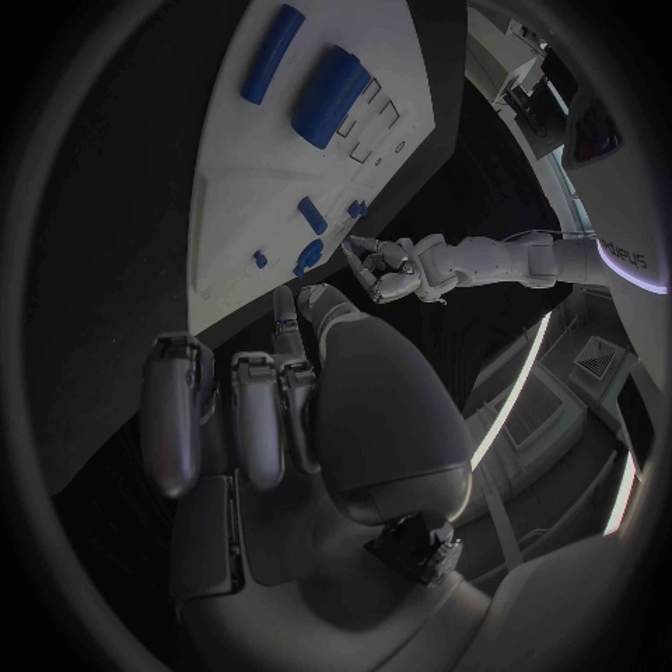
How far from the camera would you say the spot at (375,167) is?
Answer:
About 24.9 cm.
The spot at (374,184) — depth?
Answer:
30.1 cm.
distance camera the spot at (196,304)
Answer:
19.8 cm or so.
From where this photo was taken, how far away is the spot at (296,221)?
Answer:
Approximately 21.4 cm.
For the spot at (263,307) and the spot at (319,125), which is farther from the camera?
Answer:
The farther one is the spot at (263,307).
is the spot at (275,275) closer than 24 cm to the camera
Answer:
No
